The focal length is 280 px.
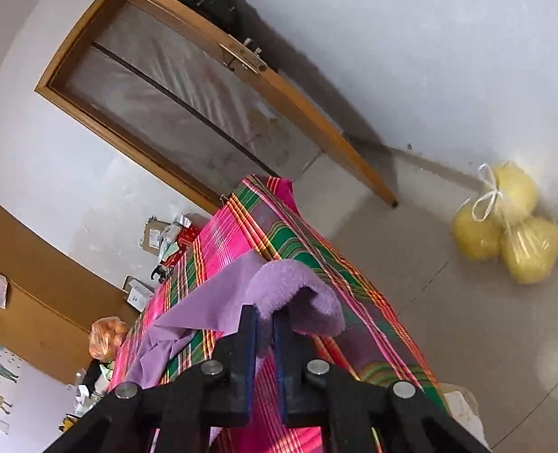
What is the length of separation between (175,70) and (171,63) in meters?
0.065

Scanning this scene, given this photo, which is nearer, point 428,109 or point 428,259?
point 428,109

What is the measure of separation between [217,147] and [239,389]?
6.659 ft

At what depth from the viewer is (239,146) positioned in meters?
1.987

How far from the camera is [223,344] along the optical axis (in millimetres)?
91

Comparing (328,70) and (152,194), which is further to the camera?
(152,194)

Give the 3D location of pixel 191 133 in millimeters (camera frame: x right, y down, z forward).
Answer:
(-627, -676, 1860)

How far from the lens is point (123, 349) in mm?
743

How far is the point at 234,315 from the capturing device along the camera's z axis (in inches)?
13.49

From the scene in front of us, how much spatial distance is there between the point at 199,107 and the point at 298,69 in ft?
2.718

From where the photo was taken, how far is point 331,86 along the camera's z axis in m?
1.253

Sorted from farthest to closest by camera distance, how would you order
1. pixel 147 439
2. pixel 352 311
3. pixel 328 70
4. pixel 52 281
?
pixel 52 281 → pixel 328 70 → pixel 352 311 → pixel 147 439

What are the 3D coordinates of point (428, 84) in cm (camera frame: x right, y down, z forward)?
(44.4, -42.1, 65.4)

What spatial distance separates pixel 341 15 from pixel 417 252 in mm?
862

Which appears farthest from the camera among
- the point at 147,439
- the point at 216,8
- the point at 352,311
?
the point at 216,8

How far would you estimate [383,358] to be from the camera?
0.187 m

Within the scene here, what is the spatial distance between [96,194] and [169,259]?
712 millimetres

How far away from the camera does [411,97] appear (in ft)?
2.602

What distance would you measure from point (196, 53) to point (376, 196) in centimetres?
154.5

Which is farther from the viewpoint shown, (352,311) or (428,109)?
(428,109)

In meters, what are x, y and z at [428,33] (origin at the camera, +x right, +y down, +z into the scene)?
(0.359, -0.459, 0.466)

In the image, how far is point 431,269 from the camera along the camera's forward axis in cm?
86.4

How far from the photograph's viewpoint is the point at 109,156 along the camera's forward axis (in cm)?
152.4
